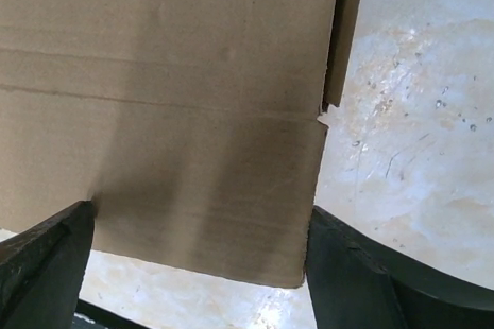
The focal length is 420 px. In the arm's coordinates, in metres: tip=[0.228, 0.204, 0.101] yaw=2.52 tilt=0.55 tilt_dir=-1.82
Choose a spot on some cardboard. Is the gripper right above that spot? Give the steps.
Cardboard: pixel (120, 52)
Going straight down, the gripper lands at: (191, 213)
Offset right in the picture ≈ -0.022 m
Offset up in the picture ≈ 0.056 m
Picture right, in the arm's axes = (cos(yaw), sin(yaw)) = (cos(2.52), sin(2.52)) = (-0.813, 0.582)
Picture up, in the arm's axes = (-sin(yaw), cos(yaw)) = (-0.582, -0.813)
Move = offset right × picture right + offset up × picture up = -0.022 × (-0.813, 0.582) + 0.056 × (-0.582, -0.813) = (-0.015, -0.058) m
New position = tip + move = (0.228, 0.204) + (-0.015, -0.058) = (0.213, 0.146) m
Distance to move = √((-0.015)² + (-0.058)²) = 0.060 m
Lined up (within 0.02 m)? 0.060 ≥ 0.02, so no
